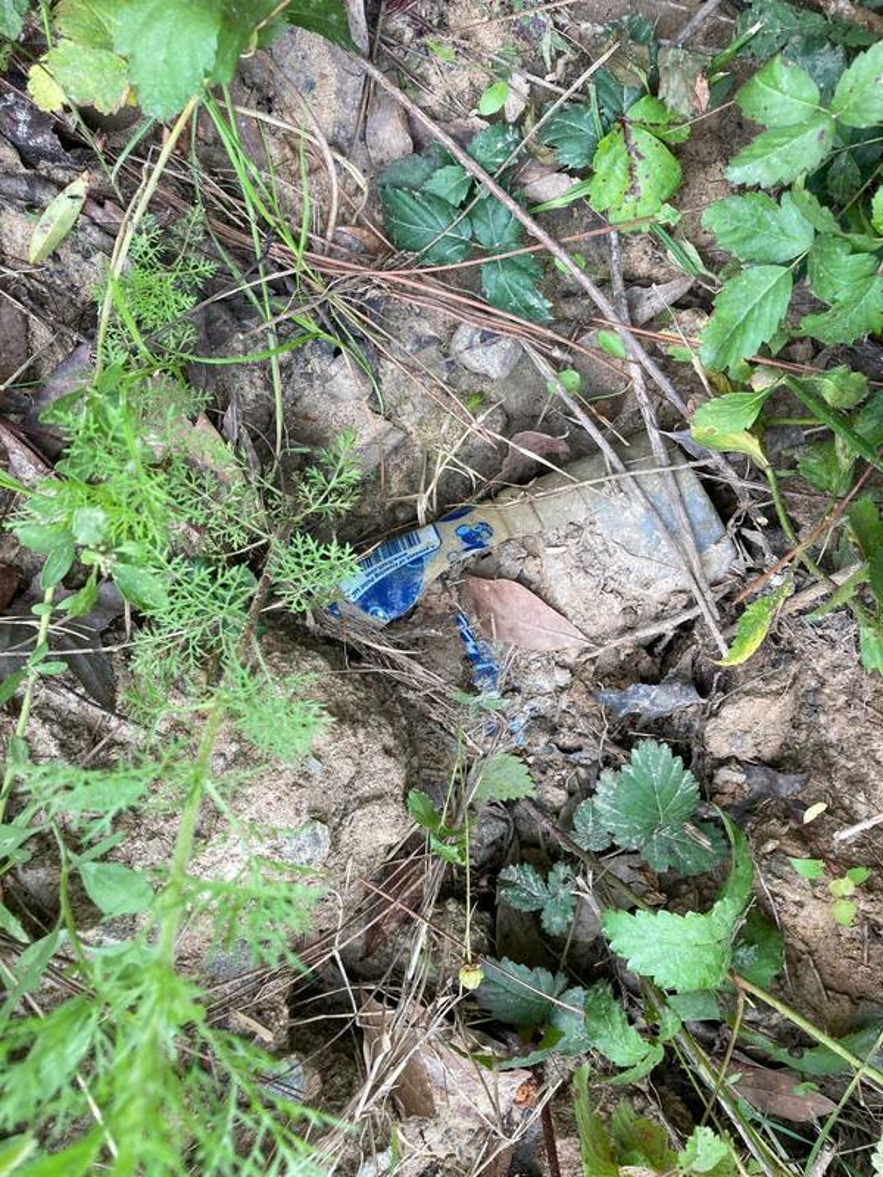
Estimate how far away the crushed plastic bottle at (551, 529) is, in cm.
43.9
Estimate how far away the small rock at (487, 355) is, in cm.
43.9
